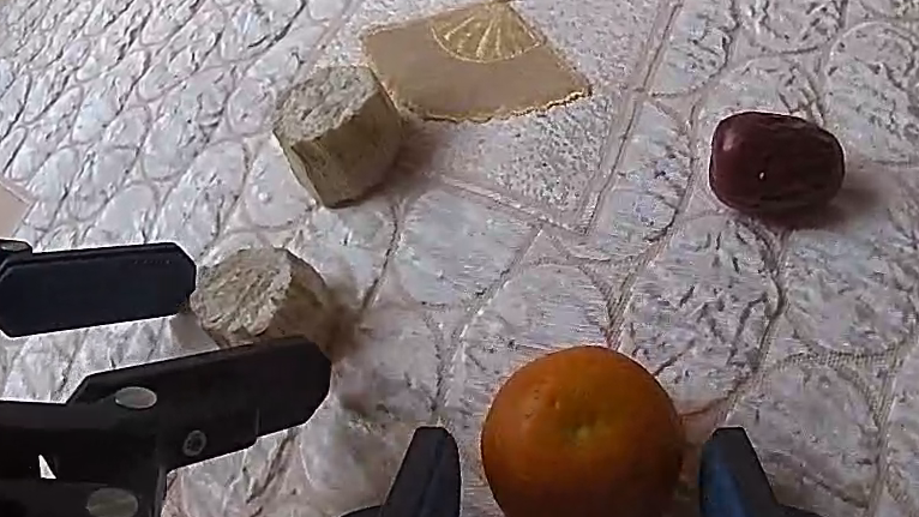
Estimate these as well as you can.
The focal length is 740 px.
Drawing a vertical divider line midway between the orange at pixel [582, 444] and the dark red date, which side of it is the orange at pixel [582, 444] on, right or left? left
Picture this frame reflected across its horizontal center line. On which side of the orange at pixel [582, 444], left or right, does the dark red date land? right
